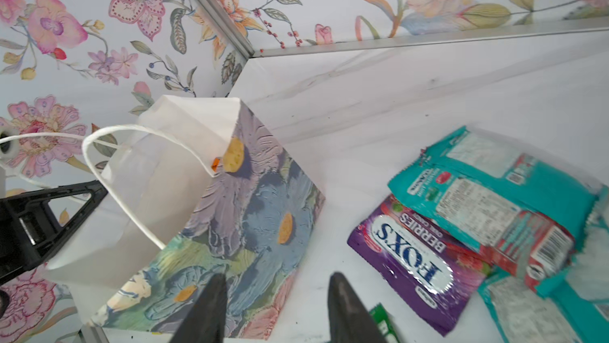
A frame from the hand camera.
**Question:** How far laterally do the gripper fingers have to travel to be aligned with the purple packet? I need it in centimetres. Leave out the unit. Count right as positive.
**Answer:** +17.9

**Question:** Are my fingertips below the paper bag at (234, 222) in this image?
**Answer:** yes

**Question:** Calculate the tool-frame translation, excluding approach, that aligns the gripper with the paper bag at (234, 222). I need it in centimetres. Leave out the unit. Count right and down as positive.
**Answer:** -3.4, +9.3

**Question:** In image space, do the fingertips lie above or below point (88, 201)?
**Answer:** below

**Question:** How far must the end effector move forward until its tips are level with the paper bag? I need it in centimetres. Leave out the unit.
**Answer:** 12.6

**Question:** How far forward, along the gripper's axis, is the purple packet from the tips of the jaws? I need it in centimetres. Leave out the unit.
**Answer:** 13.9

